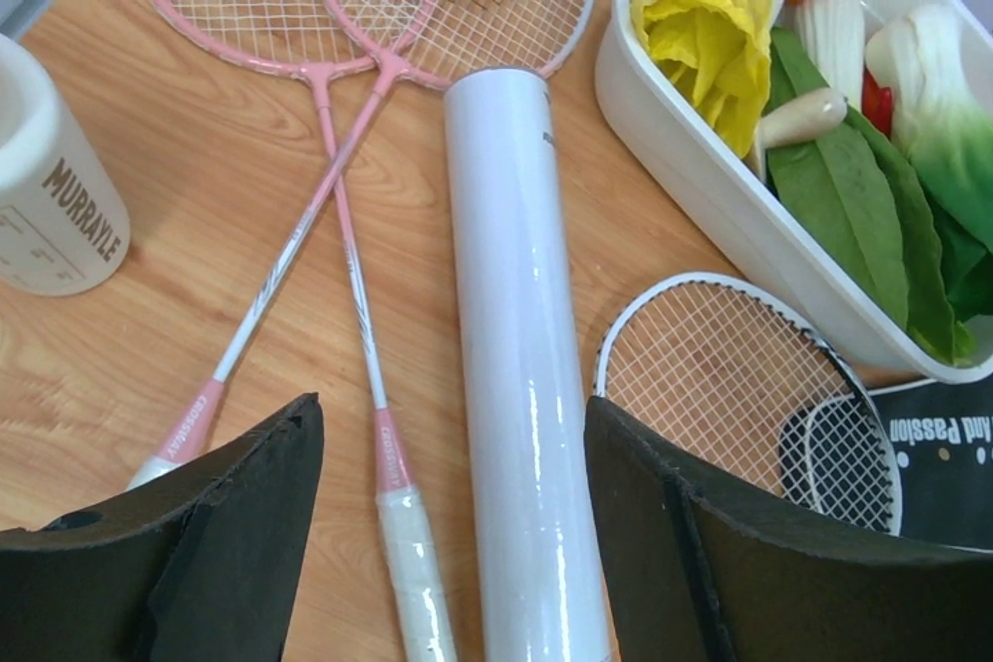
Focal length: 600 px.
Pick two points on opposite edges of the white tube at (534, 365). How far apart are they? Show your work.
Physical span: about 6.2 cm
Endpoints: (464, 371), (579, 362)
Apparent span = sqrt((579 - 464)^2 + (371 - 362)^2) = 115 px
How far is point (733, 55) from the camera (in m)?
0.35
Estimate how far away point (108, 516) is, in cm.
7.5
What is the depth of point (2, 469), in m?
0.28
